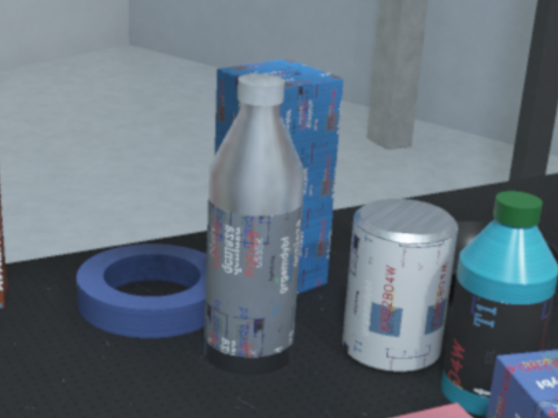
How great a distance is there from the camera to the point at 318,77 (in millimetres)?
756

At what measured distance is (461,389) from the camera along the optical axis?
0.659 meters

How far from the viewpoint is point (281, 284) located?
0.670 meters

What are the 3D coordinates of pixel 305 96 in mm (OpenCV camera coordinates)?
(20, -85, 740)

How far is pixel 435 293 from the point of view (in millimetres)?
679

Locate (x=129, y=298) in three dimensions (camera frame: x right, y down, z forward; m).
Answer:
(-0.112, 0.067, 0.736)

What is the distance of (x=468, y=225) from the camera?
869mm

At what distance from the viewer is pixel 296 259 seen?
0.678 meters

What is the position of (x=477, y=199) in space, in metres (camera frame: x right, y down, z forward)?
(0.212, -0.010, 1.033)

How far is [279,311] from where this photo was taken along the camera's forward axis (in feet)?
2.222

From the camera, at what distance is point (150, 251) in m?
0.813

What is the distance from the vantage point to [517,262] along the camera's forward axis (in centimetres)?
61.9
